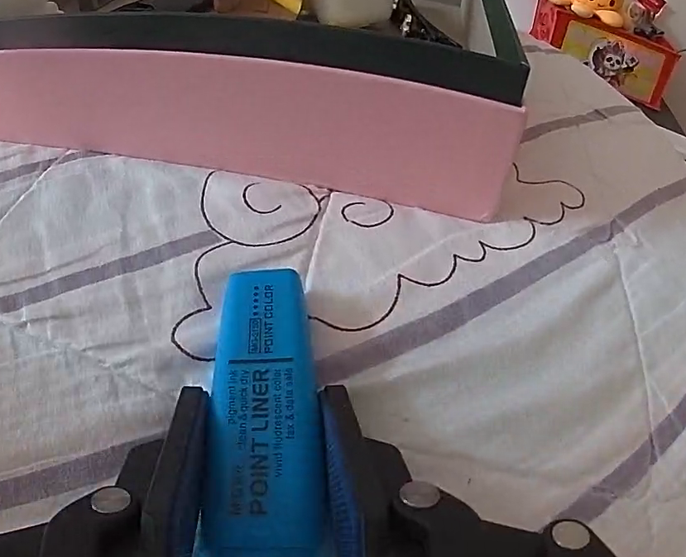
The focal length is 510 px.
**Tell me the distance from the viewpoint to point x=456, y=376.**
130 millimeters

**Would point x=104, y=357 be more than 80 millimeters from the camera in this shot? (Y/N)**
Y

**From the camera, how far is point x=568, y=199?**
186 millimeters

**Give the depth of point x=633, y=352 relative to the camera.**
140 millimeters

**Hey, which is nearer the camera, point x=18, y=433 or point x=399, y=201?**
point x=18, y=433

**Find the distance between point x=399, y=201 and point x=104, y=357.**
107 millimeters

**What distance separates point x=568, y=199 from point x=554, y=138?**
45 millimeters

